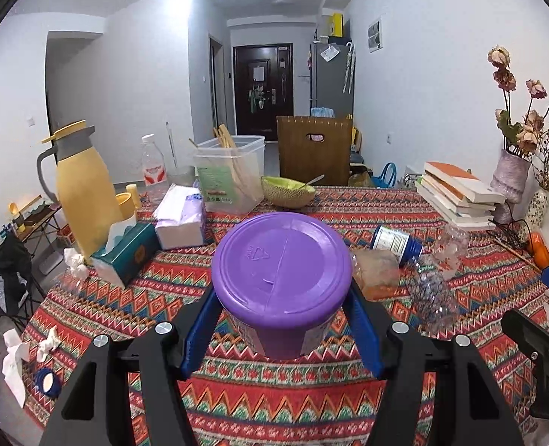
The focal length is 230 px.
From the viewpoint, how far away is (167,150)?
2.552 metres

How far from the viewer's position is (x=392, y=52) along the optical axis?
131.4cm

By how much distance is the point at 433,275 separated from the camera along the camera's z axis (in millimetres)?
281

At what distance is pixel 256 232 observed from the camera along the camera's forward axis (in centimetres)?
10.5

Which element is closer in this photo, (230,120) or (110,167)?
(110,167)

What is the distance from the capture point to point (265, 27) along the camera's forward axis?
3319mm

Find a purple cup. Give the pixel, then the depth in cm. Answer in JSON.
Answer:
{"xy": [283, 269], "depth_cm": 9.4}

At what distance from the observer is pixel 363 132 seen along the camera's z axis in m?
2.397

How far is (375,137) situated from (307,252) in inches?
91.35

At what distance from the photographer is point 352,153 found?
2.433 metres

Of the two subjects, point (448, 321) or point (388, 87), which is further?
point (388, 87)

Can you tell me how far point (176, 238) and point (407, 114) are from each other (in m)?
1.682

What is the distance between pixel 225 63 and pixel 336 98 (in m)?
2.278

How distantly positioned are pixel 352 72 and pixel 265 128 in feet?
7.969

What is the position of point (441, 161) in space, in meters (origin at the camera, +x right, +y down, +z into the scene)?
(0.941, -0.352, 1.023)

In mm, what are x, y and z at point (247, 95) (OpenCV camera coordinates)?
(-566, -2571, 4135)

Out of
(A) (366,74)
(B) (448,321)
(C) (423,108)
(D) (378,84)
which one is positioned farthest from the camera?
(A) (366,74)

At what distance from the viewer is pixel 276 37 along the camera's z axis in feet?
11.297
